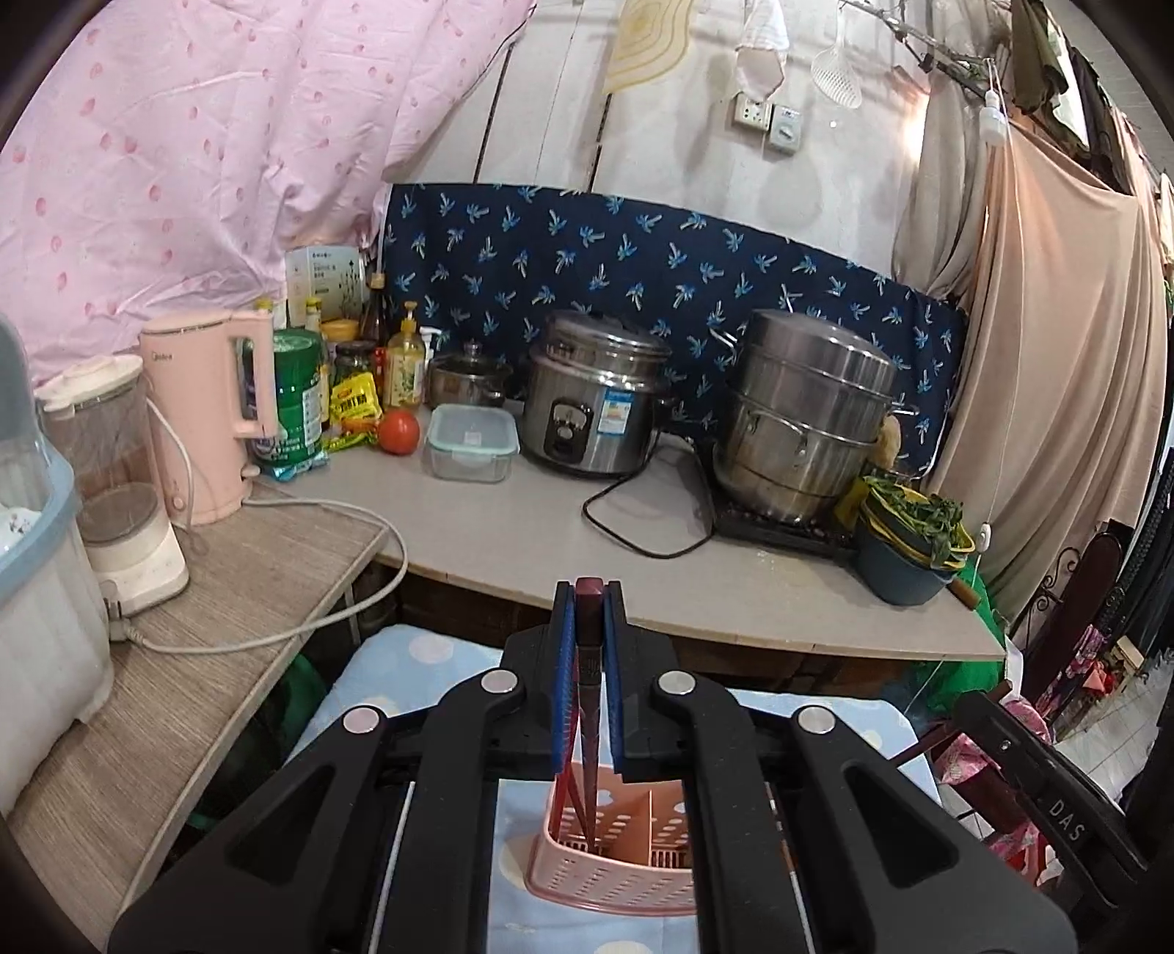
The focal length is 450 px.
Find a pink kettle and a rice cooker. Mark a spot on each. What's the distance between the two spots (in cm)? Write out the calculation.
Pink kettle: at (210, 412), depth ≈ 37.7 cm
Rice cooker: at (588, 397), depth ≈ 71.6 cm
Gap across the image ≈ 43.5 cm
Depth gap = 71.6 - 37.7 = 33.9 cm
Distance = √(gap across the image² + depth gap²) = √(43.5² + 33.9²) = 55.1 cm
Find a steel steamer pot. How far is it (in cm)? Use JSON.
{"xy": [800, 412], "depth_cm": 61.7}
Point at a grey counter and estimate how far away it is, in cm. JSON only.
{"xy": [514, 529], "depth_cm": 61.5}
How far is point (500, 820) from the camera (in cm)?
28.6
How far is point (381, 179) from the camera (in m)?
0.795
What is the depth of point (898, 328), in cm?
84.7
